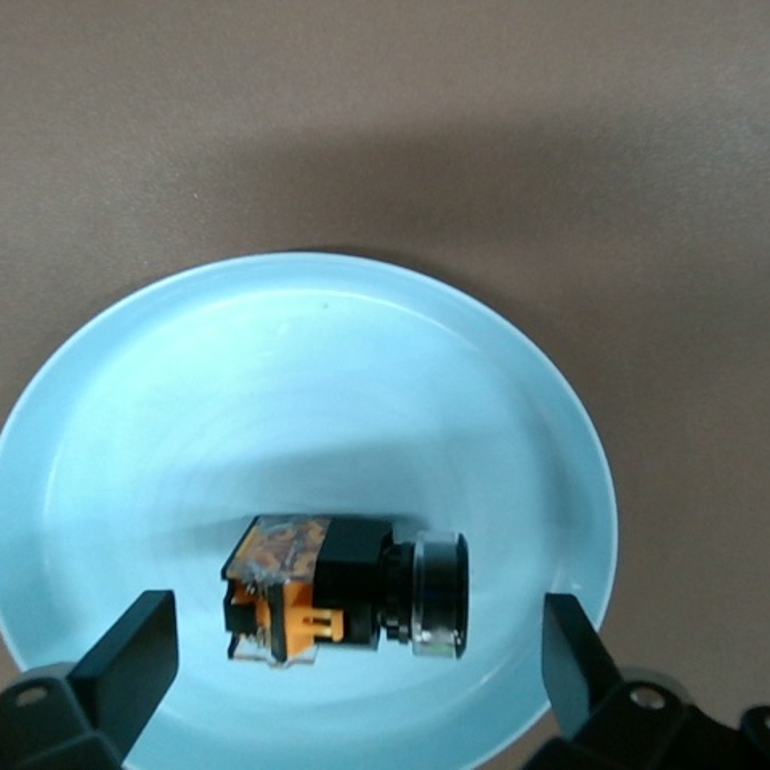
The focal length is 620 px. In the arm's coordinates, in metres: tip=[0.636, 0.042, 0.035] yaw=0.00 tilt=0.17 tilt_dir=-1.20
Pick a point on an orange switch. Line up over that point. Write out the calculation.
Orange switch: pixel (347, 586)
Spot straight below the gripper: (359, 624)
Error right in the picture ≈ -0.003 m
Error up in the picture ≈ 0.009 m
Picture right, in the arm's axes = (cos(yaw), sin(yaw)) = (cos(0.00), sin(0.00)) = (1.000, 0.000)
Picture up, in the arm's axes = (-sin(yaw), cos(yaw)) = (0.000, 1.000)
Move = error right × picture right + error up × picture up = -0.003 × (1.000, 0.000) + 0.009 × (0.000, 1.000) = (-0.003, 0.009) m
New position = tip + move = (0.636, 0.042) + (-0.003, 0.009) = (0.633, 0.051) m
Distance to move = √((-0.003)² + 0.009²) = 0.009 m
Lined up before the move (within 0.02 m)? 0.009 < 0.02, so yes
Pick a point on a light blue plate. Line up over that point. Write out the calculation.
Light blue plate: pixel (281, 385)
Spot straight below the gripper: (359, 624)
Error right in the picture ≈ -0.021 m
Error up in the picture ≈ 0.058 m
Picture right, in the arm's axes = (cos(yaw), sin(yaw)) = (cos(0.00), sin(0.00)) = (1.000, 0.000)
Picture up, in the arm's axes = (-sin(yaw), cos(yaw)) = (0.000, 1.000)
Move = error right × picture right + error up × picture up = -0.021 × (1.000, 0.000) + 0.058 × (0.000, 1.000) = (-0.021, 0.058) m
New position = tip + move = (0.636, 0.042) + (-0.021, 0.058) = (0.615, 0.100) m
Distance to move = √((-0.021)² + 0.058²) = 0.062 m
Lined up before the move (within 0.02 m)? 0.062 ≥ 0.02, so no
